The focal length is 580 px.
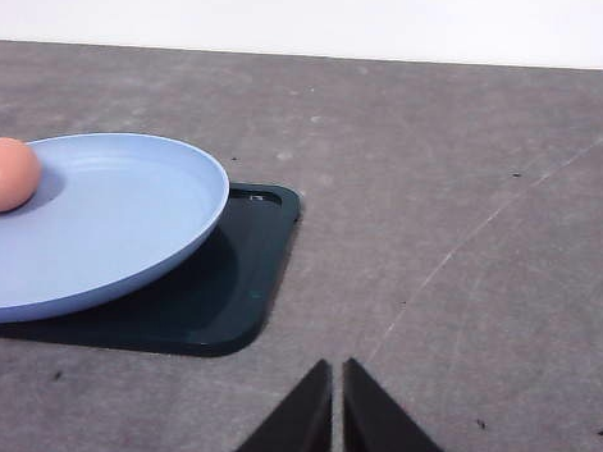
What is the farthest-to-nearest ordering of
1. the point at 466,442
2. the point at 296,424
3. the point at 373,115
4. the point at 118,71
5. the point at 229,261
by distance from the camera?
the point at 118,71, the point at 373,115, the point at 229,261, the point at 466,442, the point at 296,424

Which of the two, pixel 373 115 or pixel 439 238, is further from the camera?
pixel 373 115

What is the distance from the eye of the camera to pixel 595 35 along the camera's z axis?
0.666m

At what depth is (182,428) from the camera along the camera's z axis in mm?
253

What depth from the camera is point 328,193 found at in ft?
1.406

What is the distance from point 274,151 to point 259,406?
0.270 meters

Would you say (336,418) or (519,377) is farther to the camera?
(519,377)

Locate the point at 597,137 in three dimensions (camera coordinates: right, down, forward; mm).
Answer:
(268, -80, 515)

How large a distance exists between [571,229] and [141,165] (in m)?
0.305

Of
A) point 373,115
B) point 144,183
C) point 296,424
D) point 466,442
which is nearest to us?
point 296,424

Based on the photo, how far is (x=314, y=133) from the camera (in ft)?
1.712

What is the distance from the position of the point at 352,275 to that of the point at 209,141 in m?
0.223

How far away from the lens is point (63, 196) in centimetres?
40.6

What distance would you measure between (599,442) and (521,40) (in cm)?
55.7

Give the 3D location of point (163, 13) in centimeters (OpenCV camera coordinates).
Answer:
(-16.8, -26.0, 72.8)

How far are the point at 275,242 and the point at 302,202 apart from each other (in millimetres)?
65

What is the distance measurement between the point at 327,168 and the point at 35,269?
0.224 metres

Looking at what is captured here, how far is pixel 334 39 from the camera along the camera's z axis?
0.716m

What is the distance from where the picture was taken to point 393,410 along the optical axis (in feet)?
0.319

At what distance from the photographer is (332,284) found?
336 mm

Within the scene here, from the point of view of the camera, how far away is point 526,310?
0.315m

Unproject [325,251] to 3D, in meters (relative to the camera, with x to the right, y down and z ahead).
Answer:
(0.015, 0.016, 0.365)

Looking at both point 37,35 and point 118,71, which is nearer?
point 118,71
